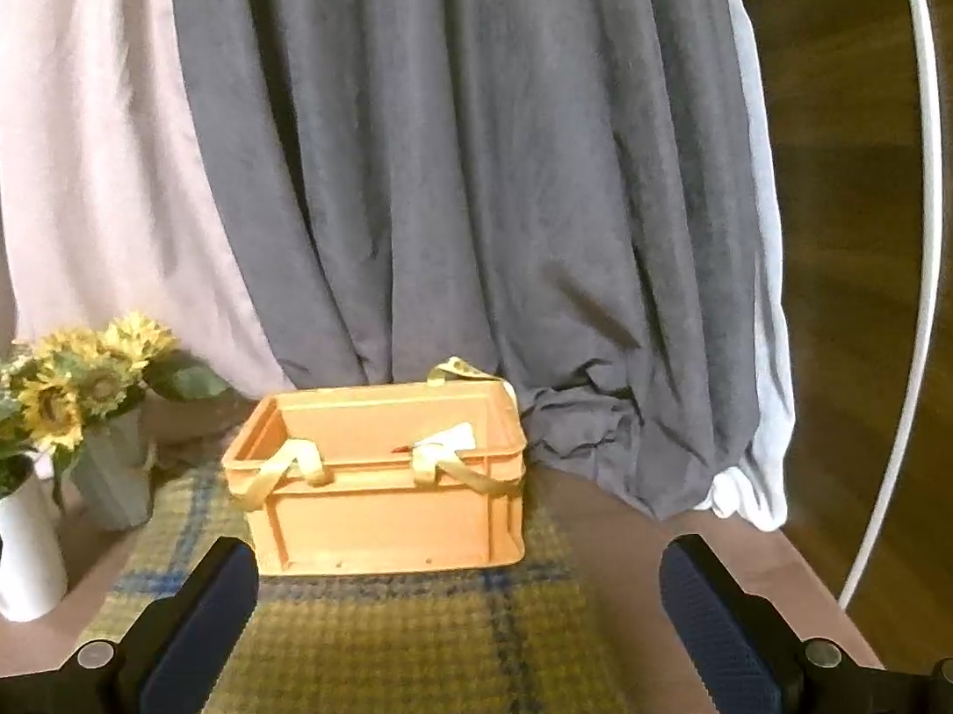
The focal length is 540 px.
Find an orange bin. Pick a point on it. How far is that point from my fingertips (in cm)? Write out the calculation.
Where the fingertips would meet: pixel (461, 535), depth ~ 12.9 cm
Orange bin: pixel (343, 481), depth ~ 49.2 cm
Ahead = object depth - fingertip depth = 49.2 - 12.9 = 36.3 cm
Right of the fingertips ~ -10.6 cm
Down from the fingertips ~ 5.2 cm
Total distance = sqrt(ahead**2 + right**2 + down**2) = sqrt(36.3**2 + (-10.6)**2 + 5.2**2) = 38.2 cm
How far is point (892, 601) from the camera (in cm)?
33.9
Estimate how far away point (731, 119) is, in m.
0.46
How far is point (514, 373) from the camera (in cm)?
79.6
